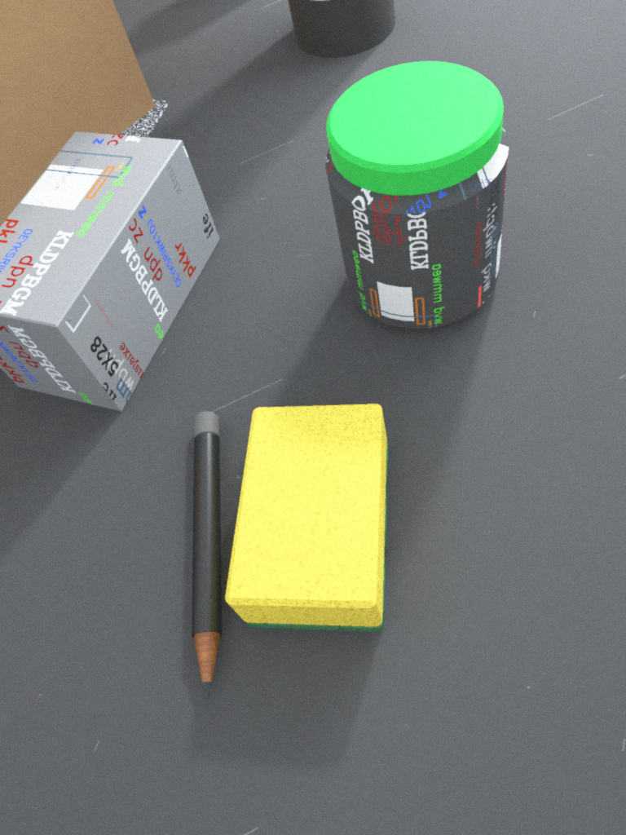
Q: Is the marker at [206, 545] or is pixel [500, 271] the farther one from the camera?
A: It would be pixel [500, 271].
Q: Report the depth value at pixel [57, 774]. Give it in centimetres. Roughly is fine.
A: Depth: 26 cm.
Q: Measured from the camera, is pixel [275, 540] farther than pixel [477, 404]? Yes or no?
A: no
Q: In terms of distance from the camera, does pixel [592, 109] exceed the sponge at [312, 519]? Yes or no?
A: yes
